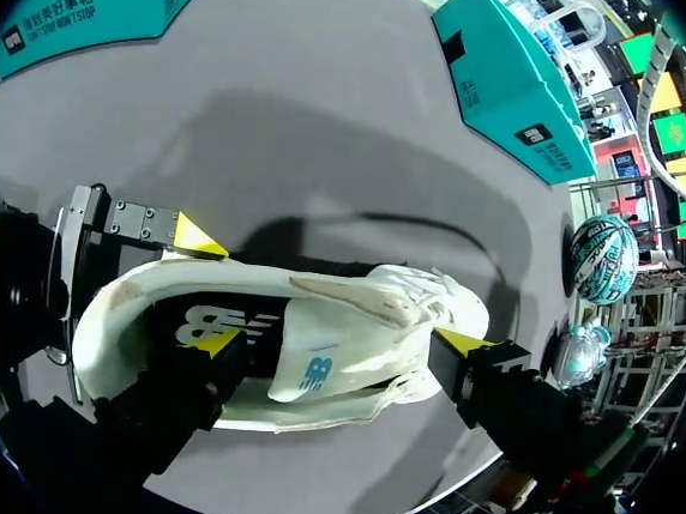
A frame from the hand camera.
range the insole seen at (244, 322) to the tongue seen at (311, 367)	2 inches
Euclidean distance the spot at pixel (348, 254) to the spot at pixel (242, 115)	6 inches
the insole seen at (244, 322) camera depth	5 inches
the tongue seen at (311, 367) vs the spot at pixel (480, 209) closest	the tongue seen at (311, 367)
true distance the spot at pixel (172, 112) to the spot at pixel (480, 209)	14 inches
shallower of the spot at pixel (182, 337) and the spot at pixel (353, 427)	the spot at pixel (182, 337)
